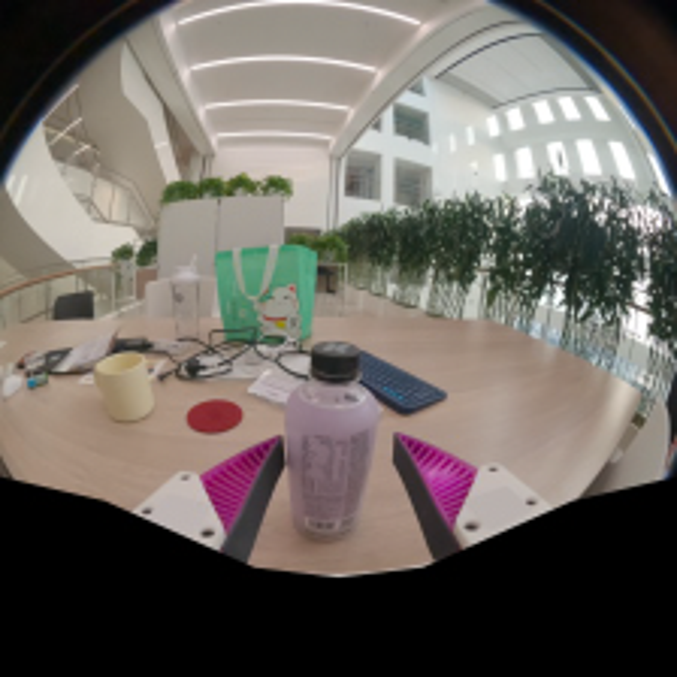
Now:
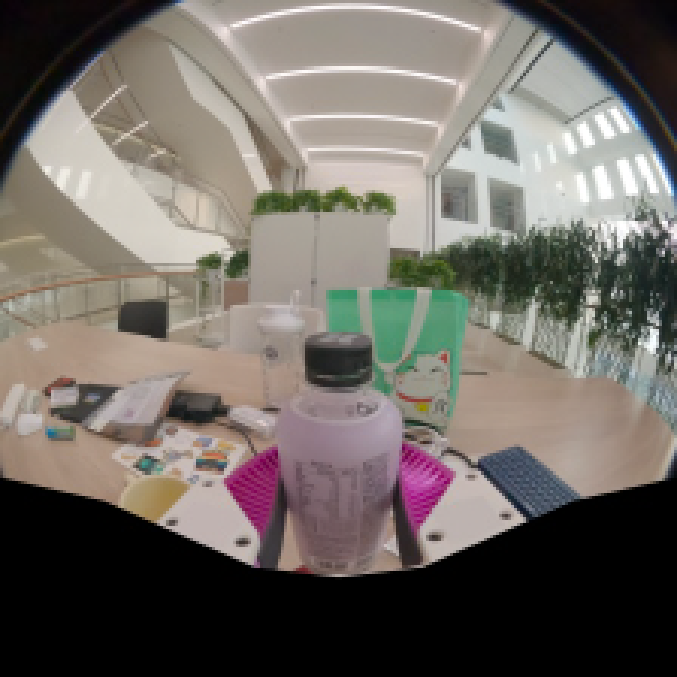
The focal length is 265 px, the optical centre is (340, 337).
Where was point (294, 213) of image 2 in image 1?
[199, 199]
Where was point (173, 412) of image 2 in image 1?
[116, 349]
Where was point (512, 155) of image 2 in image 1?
[424, 137]
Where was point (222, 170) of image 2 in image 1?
[137, 162]
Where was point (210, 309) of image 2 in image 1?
[124, 300]
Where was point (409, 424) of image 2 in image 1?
[274, 338]
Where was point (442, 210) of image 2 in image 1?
[346, 189]
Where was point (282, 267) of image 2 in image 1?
[187, 251]
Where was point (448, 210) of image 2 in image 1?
[352, 189]
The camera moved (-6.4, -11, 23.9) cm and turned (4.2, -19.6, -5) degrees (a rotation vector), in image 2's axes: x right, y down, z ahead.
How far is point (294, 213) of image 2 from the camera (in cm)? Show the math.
In image 1: (199, 199)
Lens distortion: too large to triangulate
Depth ≈ 272.2 cm
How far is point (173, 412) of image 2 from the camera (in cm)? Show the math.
In image 1: (116, 349)
Lens distortion: too large to triangulate
Depth ≈ 43.3 cm
